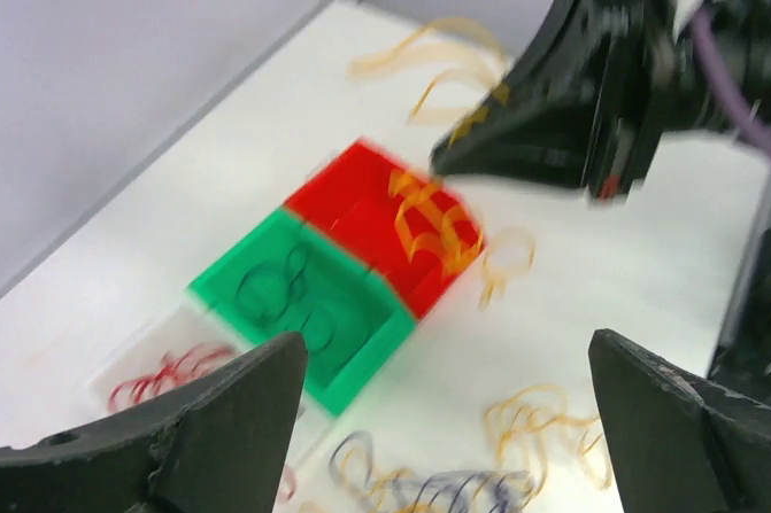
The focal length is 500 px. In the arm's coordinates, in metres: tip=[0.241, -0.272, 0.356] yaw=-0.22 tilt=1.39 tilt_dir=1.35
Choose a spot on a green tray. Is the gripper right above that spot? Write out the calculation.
Green tray: at (285, 284)
Where the gripper would land: (462, 481)
Offset right in the picture ≈ -0.190 m
Offset up in the picture ≈ 0.201 m
Picture right, in the arm's axes = (cos(yaw), sin(yaw)) = (cos(-0.22), sin(-0.22)) = (0.976, -0.218)
Picture up, in the arm's axes = (-sin(yaw), cos(yaw)) = (0.218, 0.976)
Move = offset right · picture right + offset up · picture up = -0.190 · (0.976, -0.218) + 0.201 · (0.218, 0.976) = (-0.142, 0.238) m
Goal = tip + move = (0.241, -0.272) + (-0.142, 0.238) = (0.099, -0.034) m
Distance to move = √((-0.142)² + 0.238²) = 0.277 m
Lined up (within 0.02 m)? 0.277 ≥ 0.02, so no
